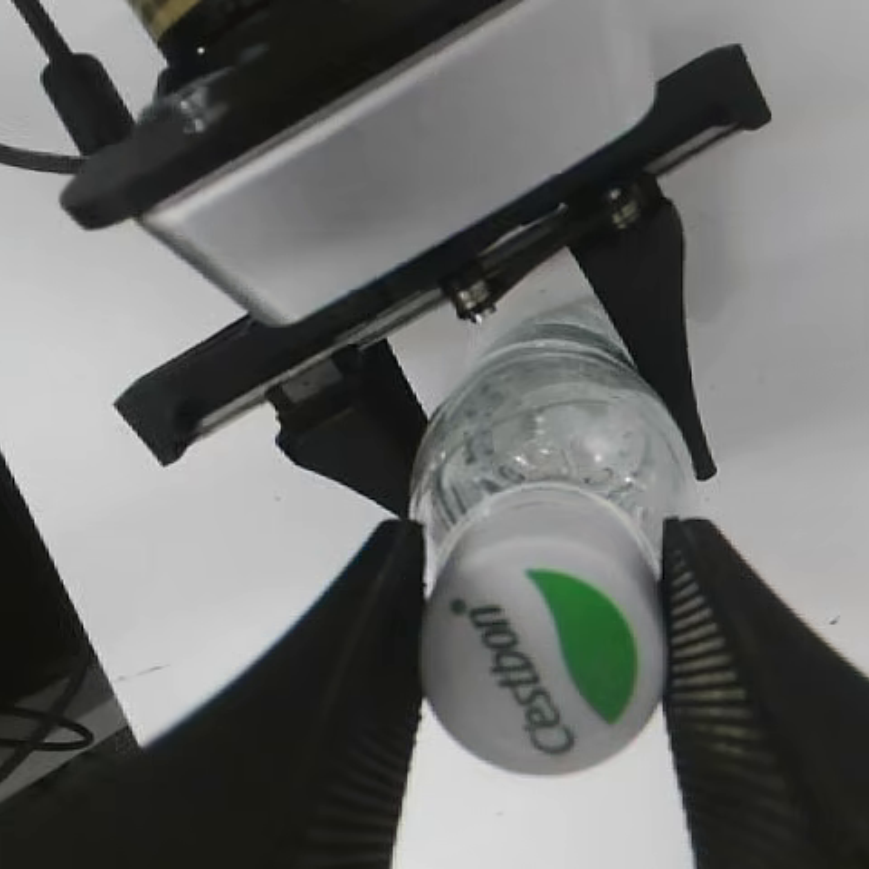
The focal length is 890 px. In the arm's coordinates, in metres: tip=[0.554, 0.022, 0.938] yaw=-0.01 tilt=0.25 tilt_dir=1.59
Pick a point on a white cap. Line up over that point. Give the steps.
White cap: at (544, 663)
Where the gripper would land: (546, 586)
Gap right in the picture ≈ -0.001 m
Gap up in the picture ≈ -0.002 m
Picture right, in the arm's axes = (cos(yaw), sin(yaw)) = (cos(-0.01), sin(-0.01)) = (1.000, -0.010)
Picture up, in the arm's axes = (-sin(yaw), cos(yaw)) = (0.010, 1.000)
Move = gap right * picture right + gap up * picture up = -0.001 * (1.000, -0.010) + (-0.002) * (0.010, 1.000) = (-0.001, -0.002) m
New position = tip + move = (0.554, 0.022) + (-0.001, -0.002) = (0.553, 0.020) m
Length of the move = sqrt((-0.001)^2 + (-0.002)^2) = 0.002 m
Lined up before the move (within 0.02 m)? 0.002 < 0.02, so yes
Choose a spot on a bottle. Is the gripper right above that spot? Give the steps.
Bottle: at (536, 435)
Where the gripper would land: (546, 586)
Gap right in the picture ≈ -0.001 m
Gap up in the picture ≈ 0.012 m
Picture right, in the arm's axes = (cos(yaw), sin(yaw)) = (cos(-0.01), sin(-0.01)) = (1.000, -0.010)
Picture up, in the arm's axes = (-sin(yaw), cos(yaw)) = (0.010, 1.000)
Move = gap right * picture right + gap up * picture up = -0.001 * (1.000, -0.010) + 0.012 * (0.010, 1.000) = (-0.001, 0.012) m
New position = tip + move = (0.554, 0.022) + (-0.001, 0.012) = (0.553, 0.034) m
Length of the move = sqrt((-0.001)^2 + 0.012^2) = 0.012 m
Lined up (within 0.02 m)? 0.012 < 0.02, so yes
